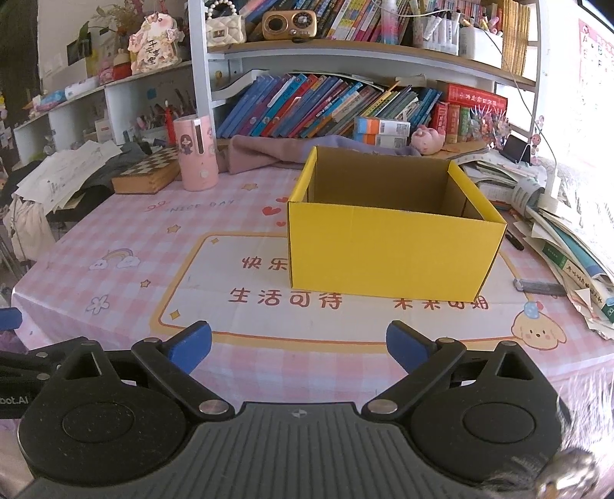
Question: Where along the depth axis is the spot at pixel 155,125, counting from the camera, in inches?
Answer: 35 inches or so.

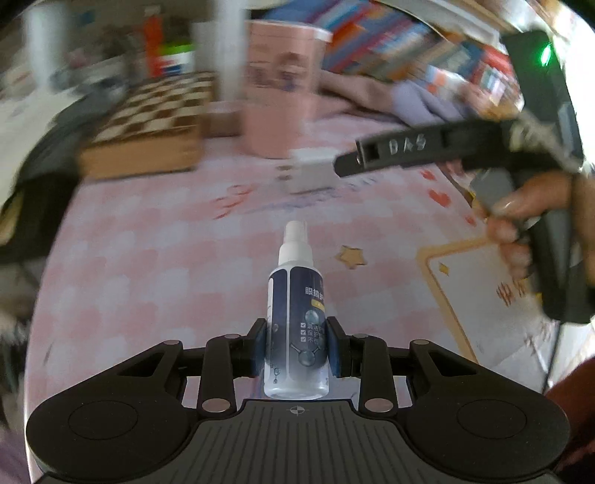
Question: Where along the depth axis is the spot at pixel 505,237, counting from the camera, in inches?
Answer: 6 inches or so.

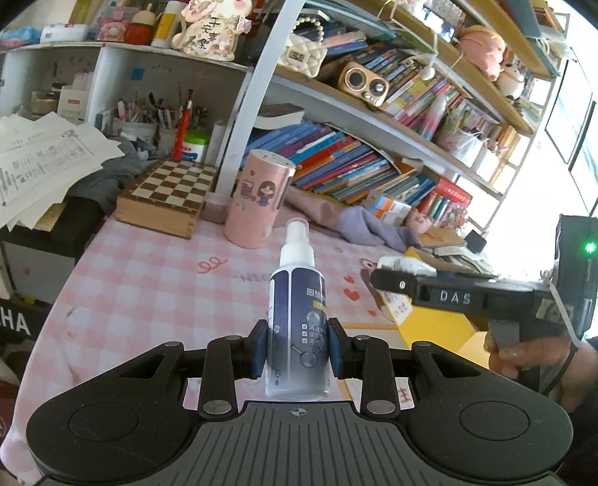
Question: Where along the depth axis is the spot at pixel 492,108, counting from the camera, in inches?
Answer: 29 inches or so.

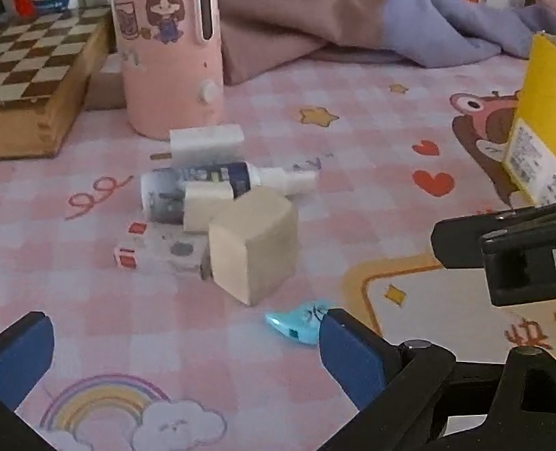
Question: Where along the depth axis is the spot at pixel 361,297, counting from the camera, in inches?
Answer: 12 inches or so.

